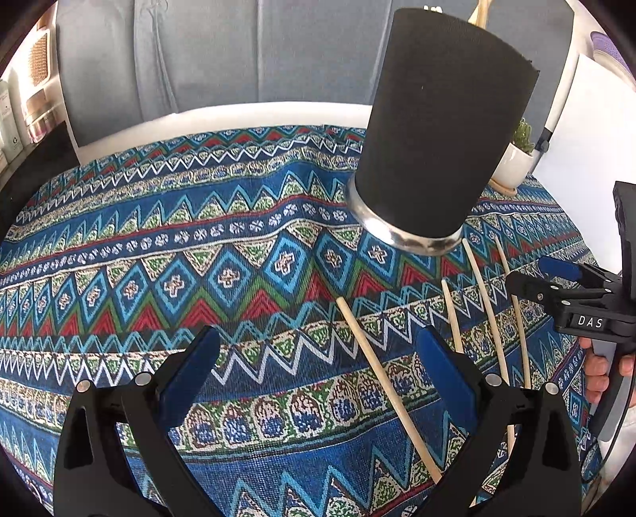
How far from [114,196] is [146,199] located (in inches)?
1.94

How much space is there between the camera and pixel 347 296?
0.486 feet

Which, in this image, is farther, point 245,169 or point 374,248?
point 245,169

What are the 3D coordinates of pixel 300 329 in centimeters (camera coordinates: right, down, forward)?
(-0.9, 3.7, 12.9)

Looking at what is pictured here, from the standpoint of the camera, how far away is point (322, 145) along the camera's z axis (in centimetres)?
25.3

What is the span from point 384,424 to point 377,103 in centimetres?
19.6

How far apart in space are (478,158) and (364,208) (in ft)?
0.314

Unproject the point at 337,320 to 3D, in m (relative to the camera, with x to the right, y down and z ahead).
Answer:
(0.011, 0.034, 0.136)

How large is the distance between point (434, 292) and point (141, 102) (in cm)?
48.2

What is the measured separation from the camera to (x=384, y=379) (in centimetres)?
11.6

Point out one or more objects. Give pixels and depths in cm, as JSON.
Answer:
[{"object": "tall black cylindrical holder", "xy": [441, 131], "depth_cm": 11.3}]

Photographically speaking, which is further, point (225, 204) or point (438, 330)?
point (225, 204)

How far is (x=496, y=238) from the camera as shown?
20.3cm

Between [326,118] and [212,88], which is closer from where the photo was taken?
[212,88]

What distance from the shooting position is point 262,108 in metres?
0.344

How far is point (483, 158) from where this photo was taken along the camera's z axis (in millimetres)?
119

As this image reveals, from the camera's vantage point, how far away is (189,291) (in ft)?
0.444

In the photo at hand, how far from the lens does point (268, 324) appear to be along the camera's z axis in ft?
0.428
